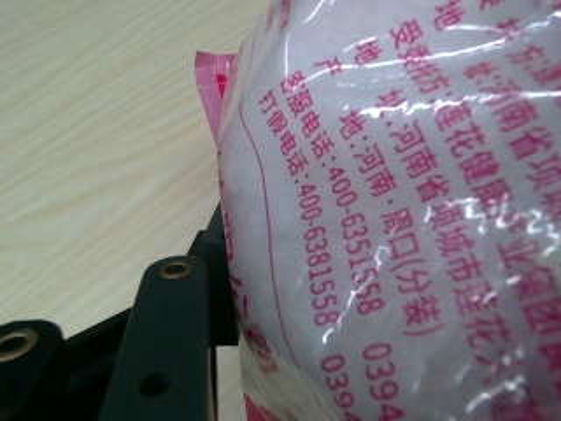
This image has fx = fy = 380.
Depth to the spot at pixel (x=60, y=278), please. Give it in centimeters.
approximately 17.7 cm
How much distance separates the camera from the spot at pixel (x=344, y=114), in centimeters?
approximately 7.1 cm
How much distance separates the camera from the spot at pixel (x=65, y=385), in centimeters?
approximately 6.6 cm
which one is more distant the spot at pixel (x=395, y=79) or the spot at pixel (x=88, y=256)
the spot at pixel (x=88, y=256)
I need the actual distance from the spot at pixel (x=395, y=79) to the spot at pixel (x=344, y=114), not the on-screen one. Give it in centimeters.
approximately 1.1 cm
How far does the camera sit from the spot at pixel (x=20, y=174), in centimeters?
approximately 21.3 cm
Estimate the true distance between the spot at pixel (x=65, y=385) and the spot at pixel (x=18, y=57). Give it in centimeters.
approximately 28.5 cm
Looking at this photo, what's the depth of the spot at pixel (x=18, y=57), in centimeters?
approximately 27.1 cm
